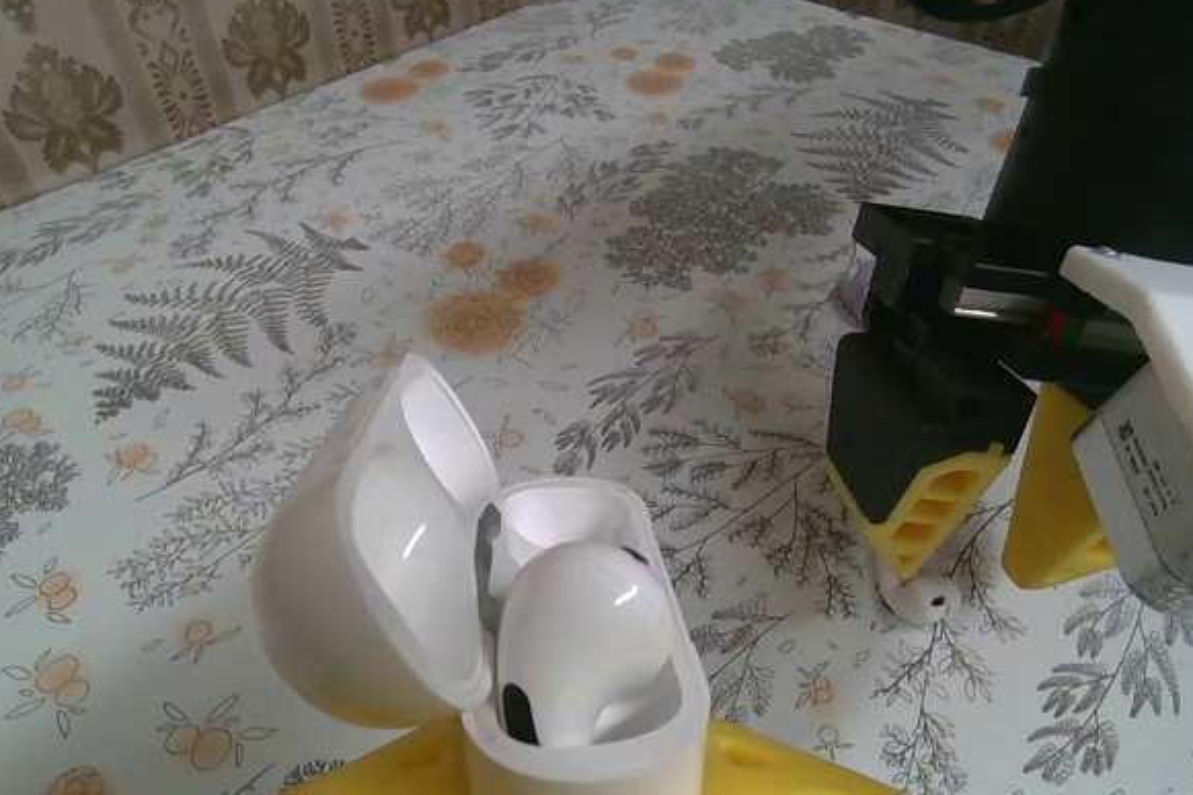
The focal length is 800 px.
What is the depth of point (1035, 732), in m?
0.24
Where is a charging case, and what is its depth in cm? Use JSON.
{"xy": [370, 598], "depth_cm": 6.1}
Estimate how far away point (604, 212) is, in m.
0.43
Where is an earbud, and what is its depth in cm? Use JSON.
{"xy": [586, 635], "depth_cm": 6.7}
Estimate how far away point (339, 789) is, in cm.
7.1
